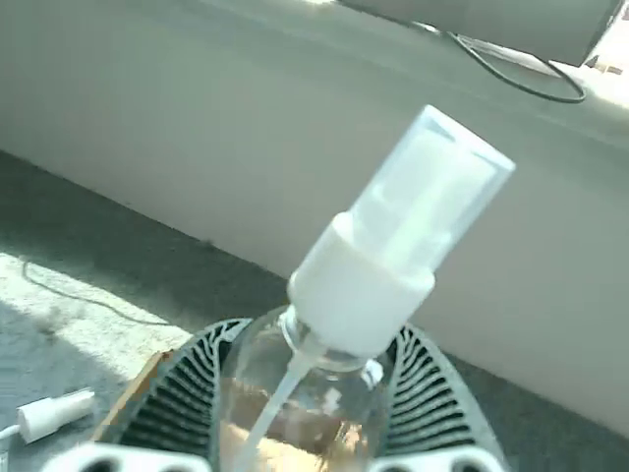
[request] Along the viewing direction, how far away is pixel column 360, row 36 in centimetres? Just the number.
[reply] 31.9
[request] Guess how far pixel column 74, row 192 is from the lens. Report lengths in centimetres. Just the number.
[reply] 50.8
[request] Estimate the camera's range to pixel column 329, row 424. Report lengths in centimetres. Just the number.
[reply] 9.7
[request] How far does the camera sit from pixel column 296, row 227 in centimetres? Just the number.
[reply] 44.5
